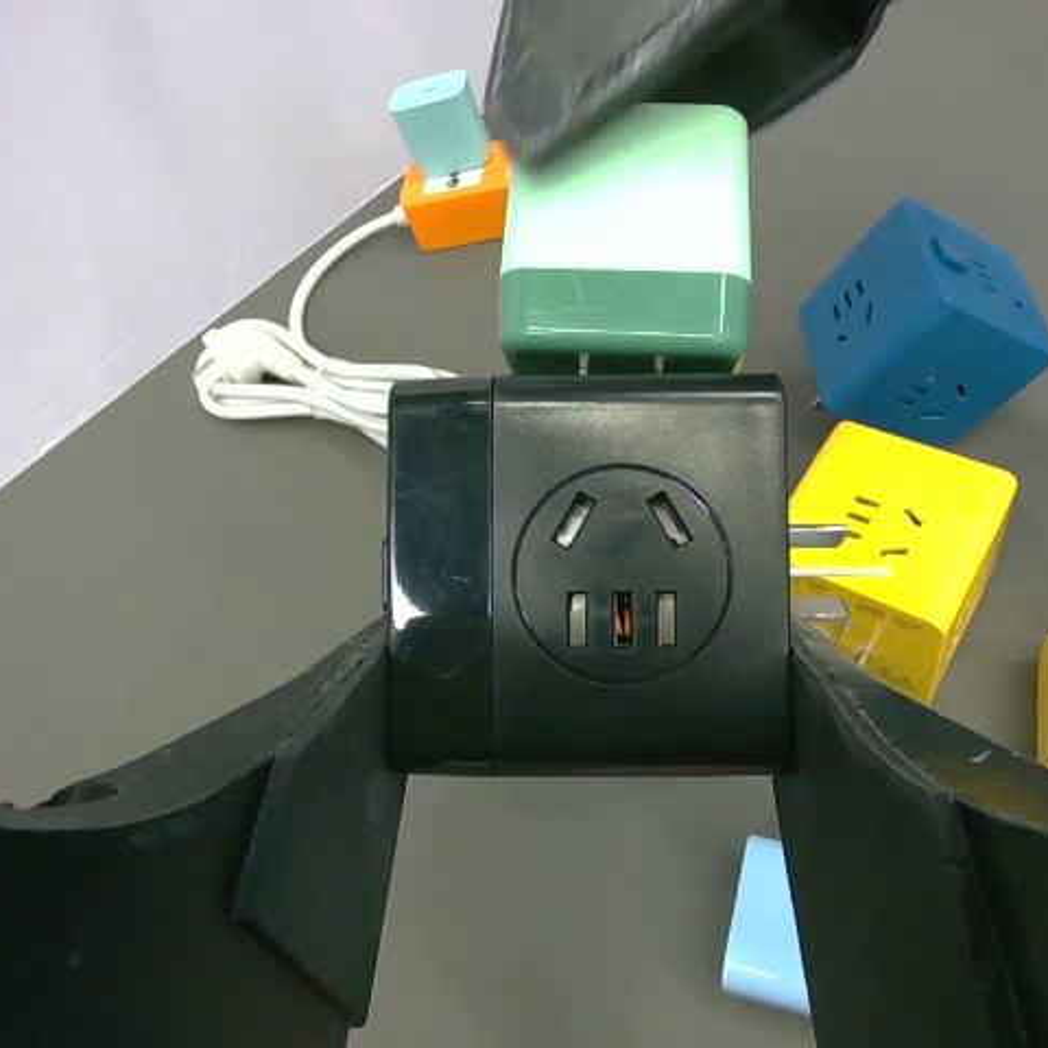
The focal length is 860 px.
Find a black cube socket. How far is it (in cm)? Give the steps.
Position in the image: (588, 555)
Endpoints: (385, 576), (786, 572)
Span in pixels = √((786 − 385)² + (576 − 572)²) = 401 px
Physical span ≈ 5.7 cm
Distance from the camera = focal length × physical span ÷ span in pixels = 860 × 5.7 ÷ 401 = 12.2 cm
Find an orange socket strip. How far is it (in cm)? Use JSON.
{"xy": [453, 212], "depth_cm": 47.2}
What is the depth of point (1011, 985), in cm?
6.2
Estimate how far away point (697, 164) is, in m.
0.138
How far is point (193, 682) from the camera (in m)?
0.358
